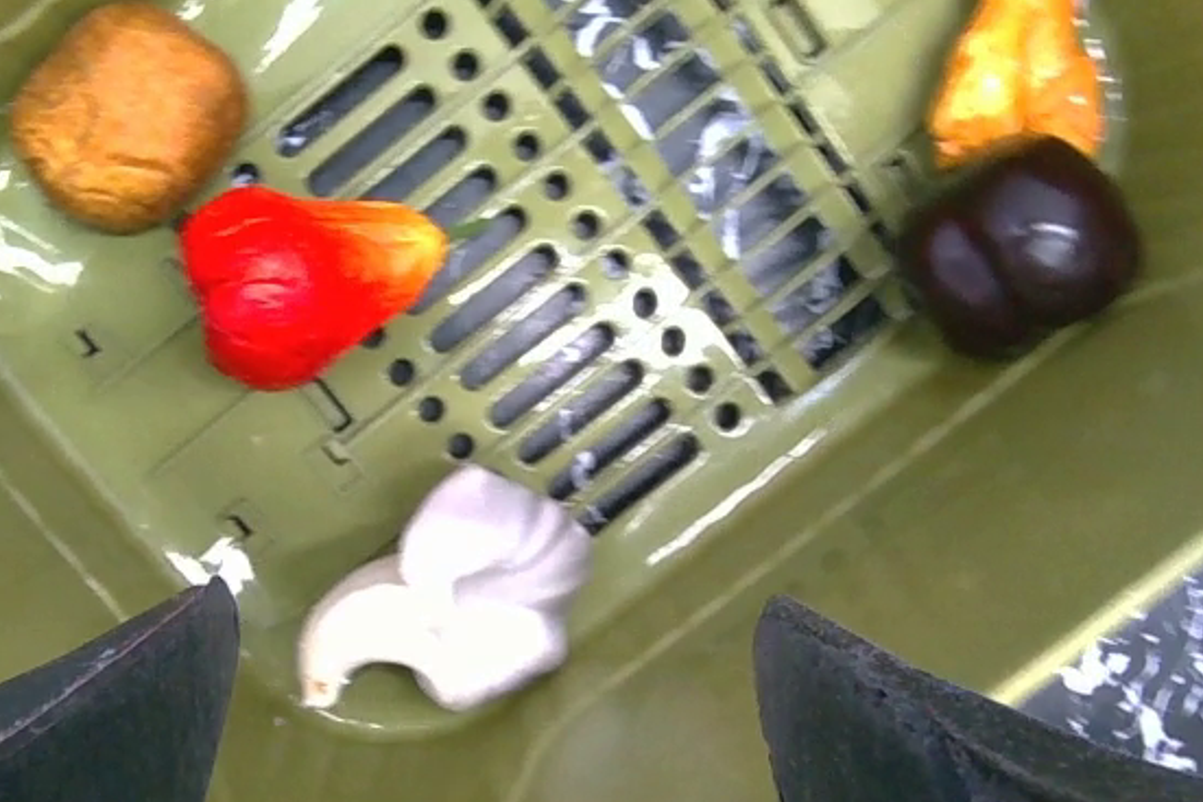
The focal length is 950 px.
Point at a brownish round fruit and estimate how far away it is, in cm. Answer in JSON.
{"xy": [129, 108], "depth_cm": 25.7}
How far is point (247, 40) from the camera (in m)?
0.294
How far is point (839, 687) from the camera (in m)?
0.109
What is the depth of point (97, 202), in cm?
26.8
